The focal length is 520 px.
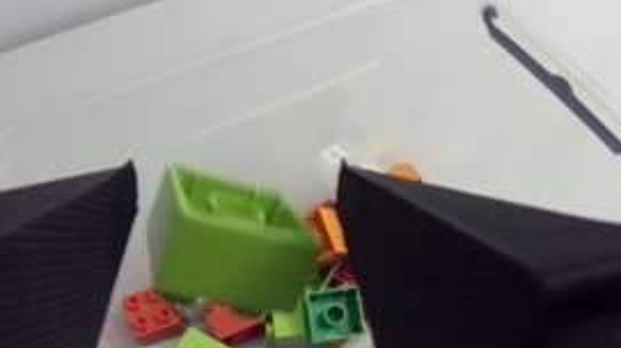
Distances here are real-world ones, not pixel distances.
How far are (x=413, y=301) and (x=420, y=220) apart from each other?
1.4 centimetres

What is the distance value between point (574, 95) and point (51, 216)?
0.26 m

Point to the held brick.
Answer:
(223, 243)

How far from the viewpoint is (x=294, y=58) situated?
0.854ft

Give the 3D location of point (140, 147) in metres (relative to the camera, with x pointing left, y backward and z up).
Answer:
(0.083, -0.246, 0.011)

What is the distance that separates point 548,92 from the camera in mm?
266

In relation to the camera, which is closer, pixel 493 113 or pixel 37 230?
pixel 37 230

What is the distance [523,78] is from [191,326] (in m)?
0.25

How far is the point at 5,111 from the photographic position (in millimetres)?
427

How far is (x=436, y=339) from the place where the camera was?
7.4cm

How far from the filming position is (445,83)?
0.33 m

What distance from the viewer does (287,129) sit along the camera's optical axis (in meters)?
0.29

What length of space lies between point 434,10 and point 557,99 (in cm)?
9.0

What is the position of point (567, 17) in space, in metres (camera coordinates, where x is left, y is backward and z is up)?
(-0.312, -0.547, 0.166)

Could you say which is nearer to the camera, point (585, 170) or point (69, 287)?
point (69, 287)

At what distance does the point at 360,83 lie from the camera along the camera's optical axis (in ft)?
0.99

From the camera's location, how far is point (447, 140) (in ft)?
1.18

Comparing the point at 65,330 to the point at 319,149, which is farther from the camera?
the point at 319,149
